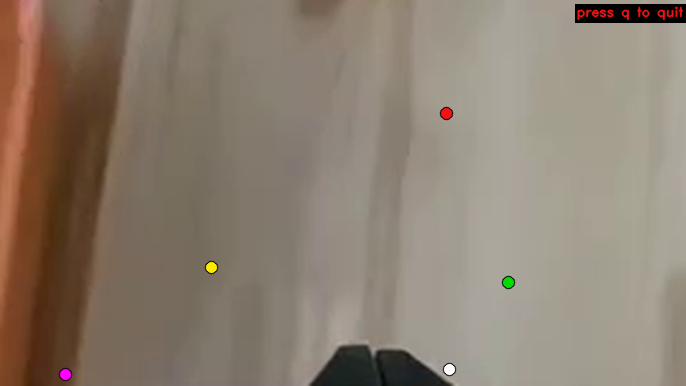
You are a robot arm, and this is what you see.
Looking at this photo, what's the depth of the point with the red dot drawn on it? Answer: About 27.9cm
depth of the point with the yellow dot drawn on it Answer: About 26.5cm
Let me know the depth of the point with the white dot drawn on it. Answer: About 25.8cm
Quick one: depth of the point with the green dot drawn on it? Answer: About 26.5cm
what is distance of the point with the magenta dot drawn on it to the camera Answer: About 25.6cm
